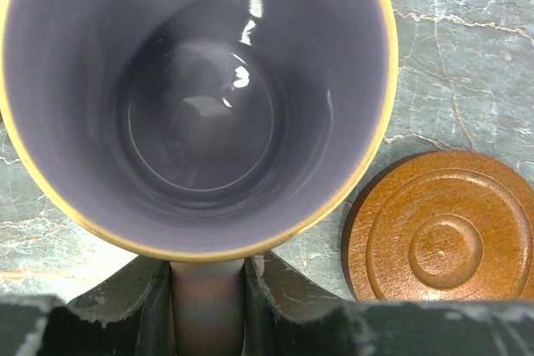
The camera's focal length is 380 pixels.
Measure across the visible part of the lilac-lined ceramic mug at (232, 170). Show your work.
Real span ≈ 7.0 cm
Endpoints: (29, 170), (365, 170)
Span in the image = 365 - 29 = 336 px
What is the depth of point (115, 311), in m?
0.065
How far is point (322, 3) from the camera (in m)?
0.093
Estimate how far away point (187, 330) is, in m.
0.106
